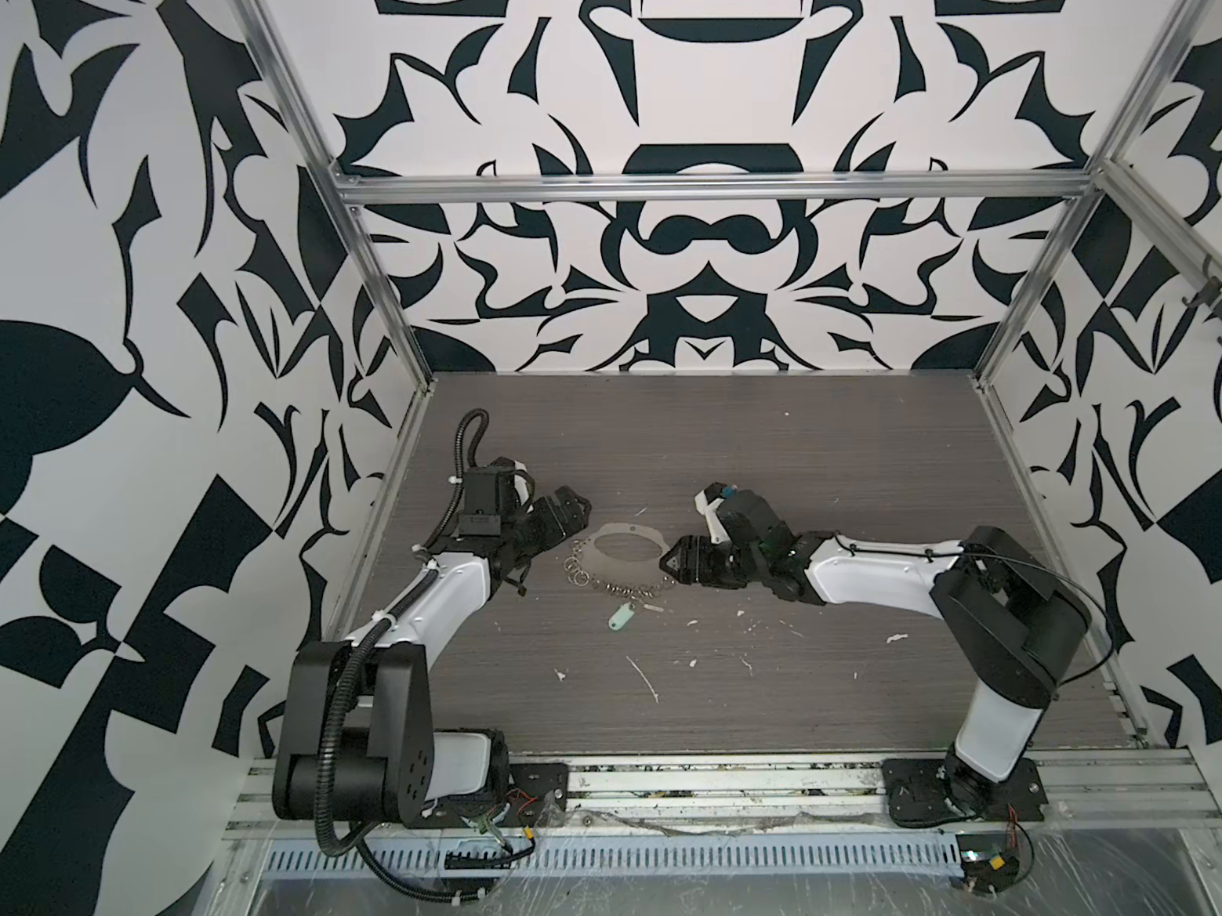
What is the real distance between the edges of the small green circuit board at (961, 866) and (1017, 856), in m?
0.069
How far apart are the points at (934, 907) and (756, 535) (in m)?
0.471
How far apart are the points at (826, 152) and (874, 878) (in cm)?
99.2
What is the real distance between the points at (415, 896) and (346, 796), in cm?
39.4
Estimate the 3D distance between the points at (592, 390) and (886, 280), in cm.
61.5
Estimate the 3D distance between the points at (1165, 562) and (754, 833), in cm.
62.9
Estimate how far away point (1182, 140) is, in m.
0.801
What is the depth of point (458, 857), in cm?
73.7
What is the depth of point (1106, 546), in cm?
92.2
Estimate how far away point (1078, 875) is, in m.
0.702
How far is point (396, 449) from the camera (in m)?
1.178
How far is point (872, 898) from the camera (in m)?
0.688
